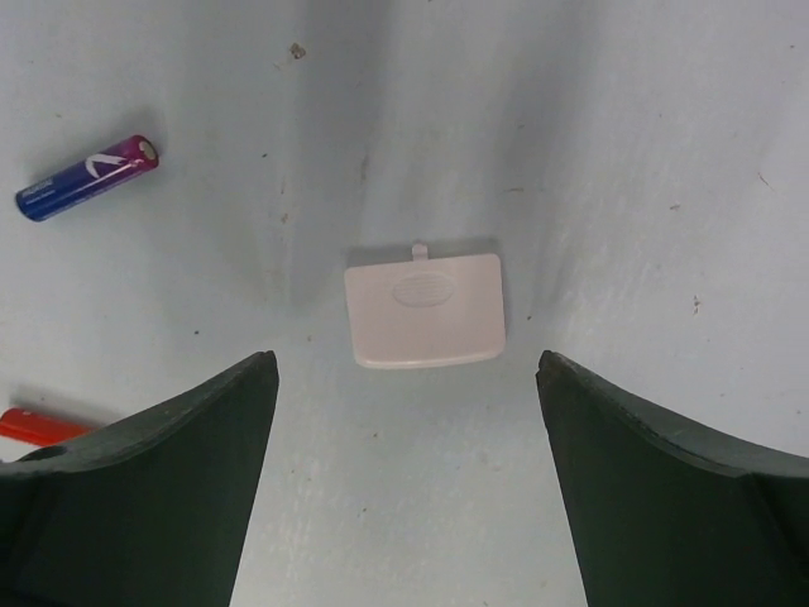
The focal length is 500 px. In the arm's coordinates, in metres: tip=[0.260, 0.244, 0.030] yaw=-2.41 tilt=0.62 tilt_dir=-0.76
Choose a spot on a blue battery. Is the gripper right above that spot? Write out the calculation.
Blue battery: at (133, 157)
Where the gripper would land: (409, 344)
Offset right in the image ≈ -0.080 m
Offset up in the image ≈ 0.061 m
Image right, in the arm's axes = (cos(yaw), sin(yaw)) = (cos(-2.41), sin(-2.41)) = (-0.744, -0.668)
Image up, in the arm's axes = (-sin(yaw), cos(yaw)) = (0.668, -0.744)
Move = offset right × image right + offset up × image up = -0.080 × (-0.744, -0.668) + 0.061 × (0.668, -0.744) = (0.100, 0.008) m
Goal = tip + move = (0.260, 0.244) + (0.100, 0.008) = (0.360, 0.252) m
Length of the move = √(0.100² + 0.008²) = 0.100 m
Lined up (within 0.02 m)? 0.100 ≥ 0.02, so no
